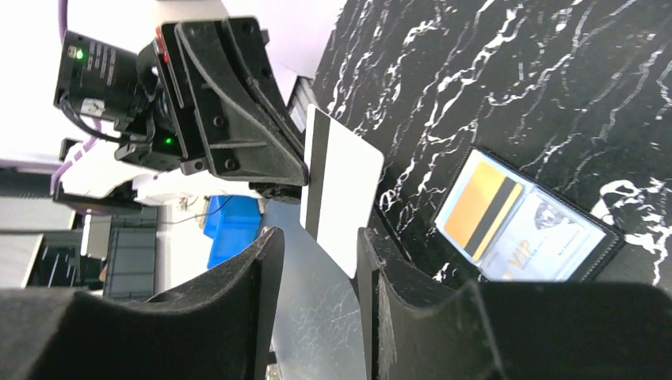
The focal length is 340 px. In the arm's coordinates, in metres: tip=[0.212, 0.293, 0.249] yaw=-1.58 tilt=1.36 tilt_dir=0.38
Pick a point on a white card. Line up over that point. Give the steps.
White card: at (344, 161)
Going straight down, the gripper lands at: (582, 251)
Gap right in the picture ≈ 0.001 m
Gap up in the picture ≈ 0.035 m
Picture right, in the arm's axes = (cos(yaw), sin(yaw)) = (cos(-1.58), sin(-1.58)) = (-0.009, -1.000)
Picture up, in the arm's axes = (-sin(yaw), cos(yaw)) = (1.000, -0.009)
Move = gap right × picture right + gap up × picture up = 0.001 × (-0.009, -1.000) + 0.035 × (1.000, -0.009) = (0.035, -0.001) m
Target = tip + move = (0.212, 0.293) + (0.035, -0.001) = (0.247, 0.292) m
Distance to move = √(0.035² + (-0.001)²) = 0.035 m
Lined up before the move (within 0.02 m)? 0.035 ≥ 0.02, so no
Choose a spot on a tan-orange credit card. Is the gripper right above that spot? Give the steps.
Tan-orange credit card: at (490, 191)
Going straight down, the gripper lands at: (582, 251)
Gap right in the picture ≈ -0.067 m
Gap up in the picture ≈ 0.062 m
Picture right, in the arm's axes = (cos(yaw), sin(yaw)) = (cos(-1.58), sin(-1.58)) = (-0.009, -1.000)
Picture up, in the arm's axes = (-sin(yaw), cos(yaw)) = (1.000, -0.009)
Move = gap right × picture right + gap up × picture up = -0.067 × (-0.009, -1.000) + 0.062 × (1.000, -0.009) = (0.063, 0.066) m
Target = tip + move = (0.212, 0.293) + (0.063, 0.066) = (0.275, 0.359) m
Distance to move = √(0.063² + 0.066²) = 0.091 m
Lined up (within 0.02 m)? 0.091 ≥ 0.02, so no
